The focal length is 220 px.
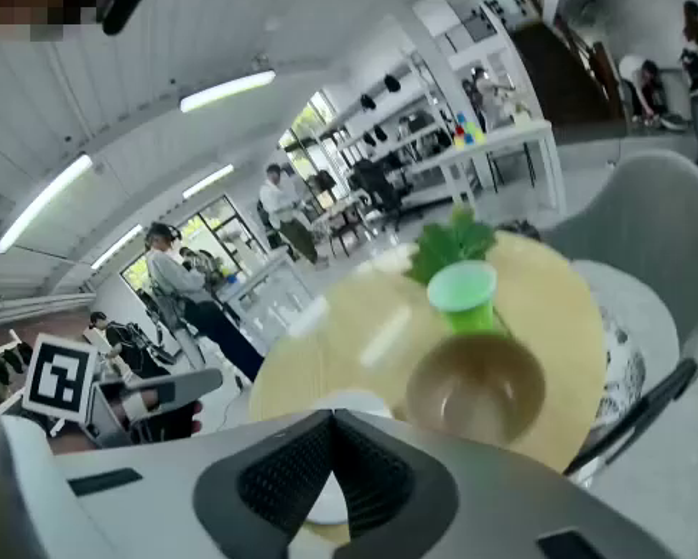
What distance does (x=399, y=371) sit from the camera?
26.9cm

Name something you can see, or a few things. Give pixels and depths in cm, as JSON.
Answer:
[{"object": "bowl", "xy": [476, 387], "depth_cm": 18.8}]

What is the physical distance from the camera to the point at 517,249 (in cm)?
33.2

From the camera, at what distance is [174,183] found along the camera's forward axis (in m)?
3.126

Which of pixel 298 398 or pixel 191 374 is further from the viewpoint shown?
pixel 298 398

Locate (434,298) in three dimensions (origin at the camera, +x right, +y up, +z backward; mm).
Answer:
(92, -19, -225)

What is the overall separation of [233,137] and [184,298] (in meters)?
3.934

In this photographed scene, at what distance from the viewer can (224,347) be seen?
4.787ft

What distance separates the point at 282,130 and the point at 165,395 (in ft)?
17.967

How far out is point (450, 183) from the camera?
1.559 m

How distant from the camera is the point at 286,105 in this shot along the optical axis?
146.79 inches

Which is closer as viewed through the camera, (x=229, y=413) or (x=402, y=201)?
(x=229, y=413)

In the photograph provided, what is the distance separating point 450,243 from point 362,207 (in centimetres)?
311.4

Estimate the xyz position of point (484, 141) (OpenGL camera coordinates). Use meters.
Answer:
(0.935, 0.964, -1.261)

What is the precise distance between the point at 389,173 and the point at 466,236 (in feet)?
10.320

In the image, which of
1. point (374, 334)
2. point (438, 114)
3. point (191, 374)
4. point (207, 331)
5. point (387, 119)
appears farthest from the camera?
point (387, 119)

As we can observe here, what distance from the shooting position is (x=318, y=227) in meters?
3.212

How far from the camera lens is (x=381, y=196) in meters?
2.882
